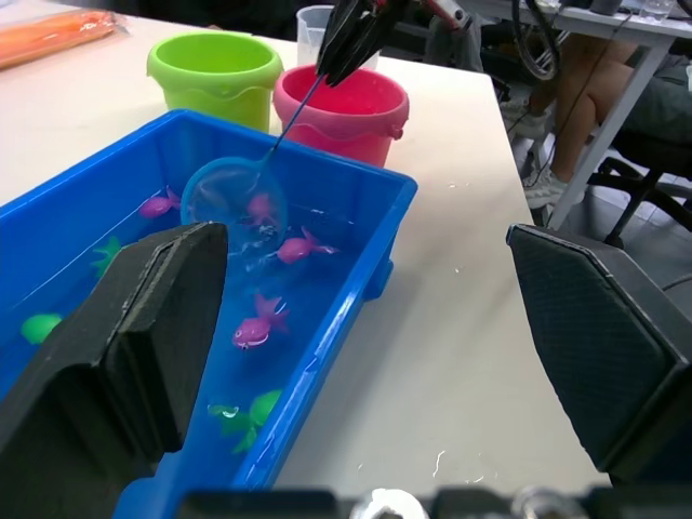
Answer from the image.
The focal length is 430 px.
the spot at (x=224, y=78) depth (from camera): 13.1 inches.
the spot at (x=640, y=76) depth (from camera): 43.5 inches.
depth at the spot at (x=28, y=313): 9.3 inches.
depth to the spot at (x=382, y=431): 8.8 inches.
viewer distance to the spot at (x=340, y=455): 8.3 inches.
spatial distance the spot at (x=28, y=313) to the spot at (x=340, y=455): 7.5 inches.
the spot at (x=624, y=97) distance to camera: 45.4 inches.
